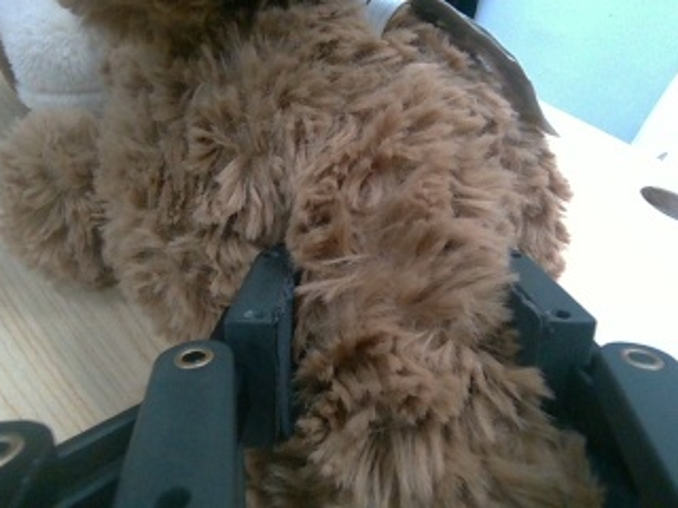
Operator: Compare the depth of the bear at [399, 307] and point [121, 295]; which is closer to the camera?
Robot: The bear at [399, 307] is closer.
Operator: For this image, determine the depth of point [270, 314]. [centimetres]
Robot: It's 7.3 centimetres away.
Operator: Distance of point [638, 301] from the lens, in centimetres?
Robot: 23.4 centimetres, roughly.
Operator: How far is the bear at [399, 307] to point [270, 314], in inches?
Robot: Estimated: 0.9 inches.
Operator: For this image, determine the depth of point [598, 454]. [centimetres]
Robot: Point [598, 454] sits about 6.7 centimetres away.
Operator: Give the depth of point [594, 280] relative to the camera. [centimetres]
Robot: It's 24.1 centimetres away.
